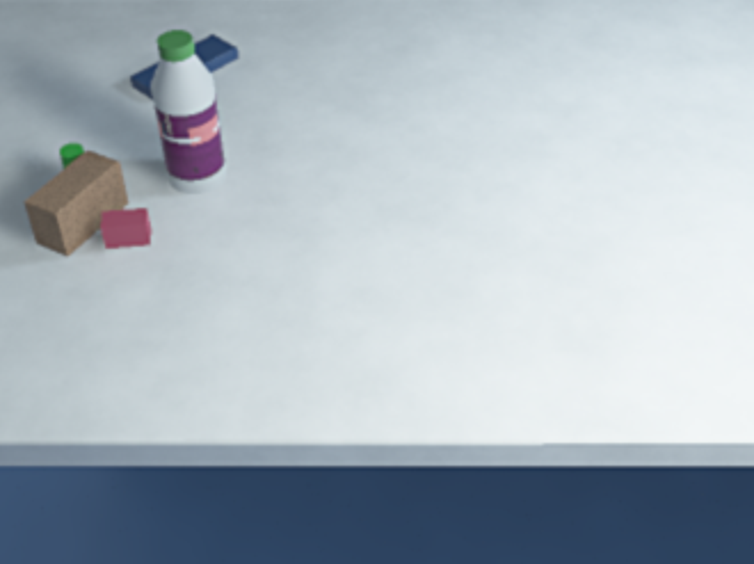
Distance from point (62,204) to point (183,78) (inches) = 6 inches
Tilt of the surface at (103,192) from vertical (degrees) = 1 deg
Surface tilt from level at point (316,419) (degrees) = 0 deg
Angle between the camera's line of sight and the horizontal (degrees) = 43 deg
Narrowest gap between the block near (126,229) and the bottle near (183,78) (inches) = 2 inches
